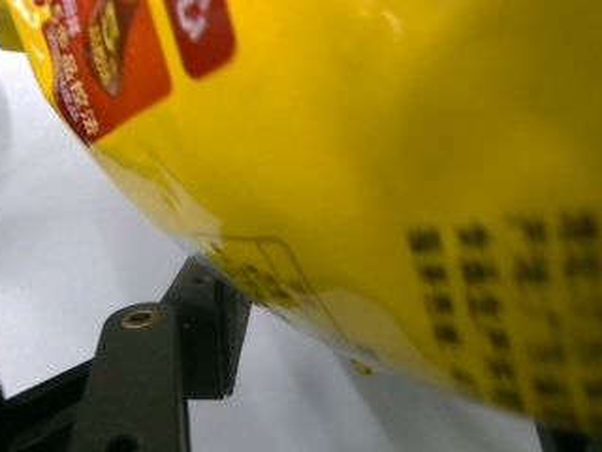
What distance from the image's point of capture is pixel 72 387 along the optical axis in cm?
7.2

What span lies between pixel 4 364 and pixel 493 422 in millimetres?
164

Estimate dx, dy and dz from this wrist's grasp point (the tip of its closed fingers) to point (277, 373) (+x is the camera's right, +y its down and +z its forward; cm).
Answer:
(-1.9, 3.8, 1.6)

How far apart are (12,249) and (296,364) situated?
141 millimetres

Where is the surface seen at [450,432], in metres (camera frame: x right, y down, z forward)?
(0.041, 0.056, 0.110)

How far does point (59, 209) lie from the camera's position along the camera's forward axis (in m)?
0.191

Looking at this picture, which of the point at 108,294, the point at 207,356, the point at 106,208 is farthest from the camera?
the point at 106,208

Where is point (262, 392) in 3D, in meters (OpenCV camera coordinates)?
(-0.012, 0.051, 0.126)

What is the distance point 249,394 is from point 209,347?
0.051 meters

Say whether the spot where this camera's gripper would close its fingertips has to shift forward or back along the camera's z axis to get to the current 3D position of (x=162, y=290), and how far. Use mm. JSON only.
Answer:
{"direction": "forward", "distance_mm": 42}

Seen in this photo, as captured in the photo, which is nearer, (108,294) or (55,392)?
(55,392)

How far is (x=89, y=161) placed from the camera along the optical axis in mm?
208

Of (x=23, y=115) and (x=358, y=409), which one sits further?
(x=23, y=115)

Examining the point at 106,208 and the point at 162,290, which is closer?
the point at 162,290

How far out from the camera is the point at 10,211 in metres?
0.196

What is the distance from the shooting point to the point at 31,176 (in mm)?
209

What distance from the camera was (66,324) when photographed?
153 millimetres

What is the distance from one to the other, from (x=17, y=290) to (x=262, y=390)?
0.114 meters

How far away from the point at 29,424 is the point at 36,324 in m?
0.104

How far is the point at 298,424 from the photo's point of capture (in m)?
0.118

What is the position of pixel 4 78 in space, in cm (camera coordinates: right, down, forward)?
(-19.7, -9.8, 27.3)

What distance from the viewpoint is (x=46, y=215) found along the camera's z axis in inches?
7.49

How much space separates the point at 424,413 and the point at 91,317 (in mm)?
121

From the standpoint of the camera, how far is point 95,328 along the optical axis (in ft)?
0.492

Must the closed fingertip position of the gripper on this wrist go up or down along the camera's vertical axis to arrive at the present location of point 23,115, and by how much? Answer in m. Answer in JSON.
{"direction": "up", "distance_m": 0.074}

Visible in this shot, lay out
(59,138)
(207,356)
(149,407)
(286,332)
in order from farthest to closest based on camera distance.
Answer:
(59,138), (286,332), (207,356), (149,407)

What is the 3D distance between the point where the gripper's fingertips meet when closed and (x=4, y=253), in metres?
0.158
